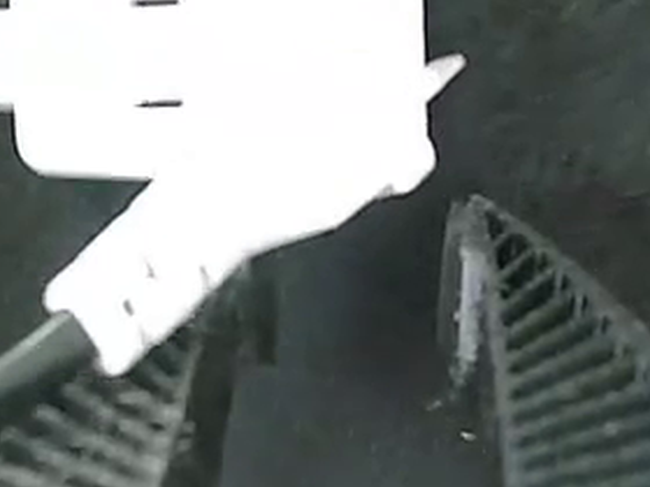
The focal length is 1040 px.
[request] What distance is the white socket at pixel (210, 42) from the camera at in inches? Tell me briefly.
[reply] Approximately 4.6 inches.
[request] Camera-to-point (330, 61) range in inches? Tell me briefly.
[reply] About 4.5 inches.
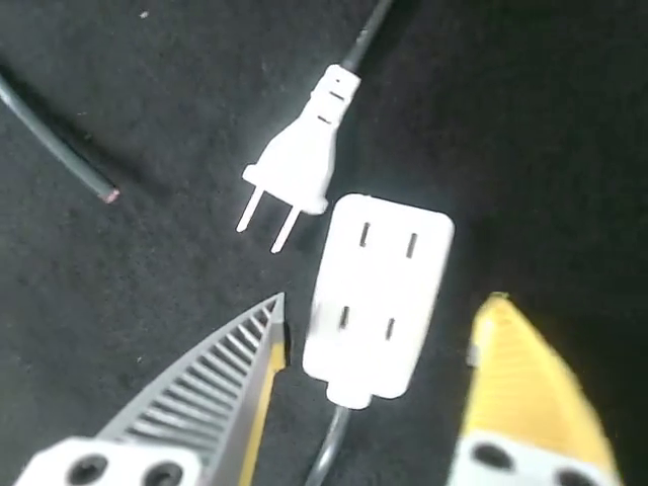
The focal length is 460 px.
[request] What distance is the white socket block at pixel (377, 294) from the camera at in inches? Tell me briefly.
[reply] Approximately 4.9 inches.
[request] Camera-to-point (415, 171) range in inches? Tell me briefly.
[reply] About 5.1 inches.
